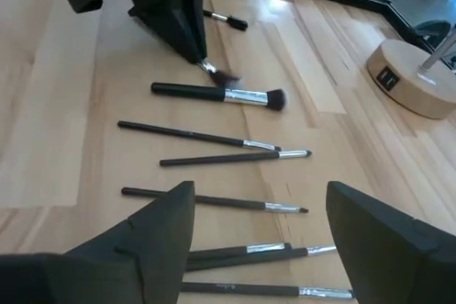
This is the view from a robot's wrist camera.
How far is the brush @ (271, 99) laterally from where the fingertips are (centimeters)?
2.6 centimeters to the right
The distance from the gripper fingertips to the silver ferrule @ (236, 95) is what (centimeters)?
19.7 centimeters
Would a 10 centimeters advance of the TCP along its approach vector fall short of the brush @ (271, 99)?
yes
